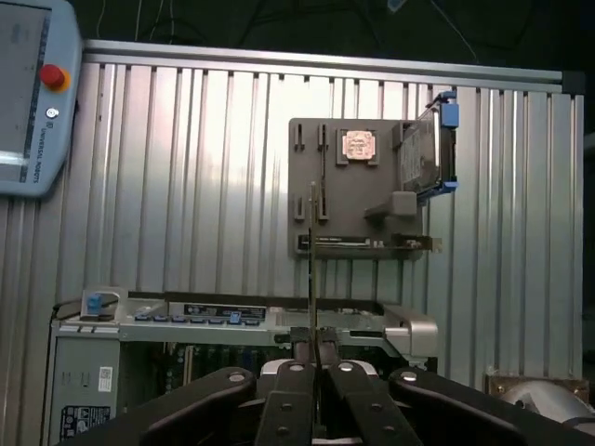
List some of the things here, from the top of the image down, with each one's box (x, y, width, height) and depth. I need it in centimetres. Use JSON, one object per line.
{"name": "square CPU chip", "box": [342, 130, 34, 31], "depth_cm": 55.2}
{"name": "rounded silver metal object", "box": [401, 372, 15, 10], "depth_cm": 10.1}
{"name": "rounded silver metal object", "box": [501, 380, 92, 43], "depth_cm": 51.8}

